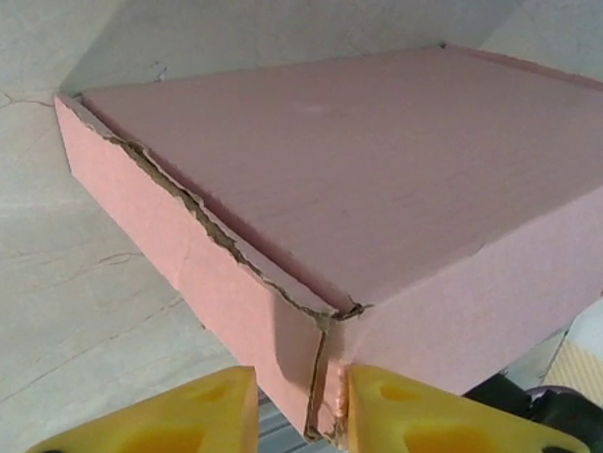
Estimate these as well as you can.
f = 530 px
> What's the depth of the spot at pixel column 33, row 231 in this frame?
The depth is 184 mm.
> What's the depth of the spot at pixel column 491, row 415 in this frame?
The depth is 73 mm.
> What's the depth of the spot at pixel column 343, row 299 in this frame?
The depth is 91 mm.
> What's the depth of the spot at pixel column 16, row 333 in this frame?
The depth is 198 mm.
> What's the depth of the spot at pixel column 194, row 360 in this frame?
The depth is 270 mm.
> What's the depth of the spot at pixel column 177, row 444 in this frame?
The depth is 73 mm.
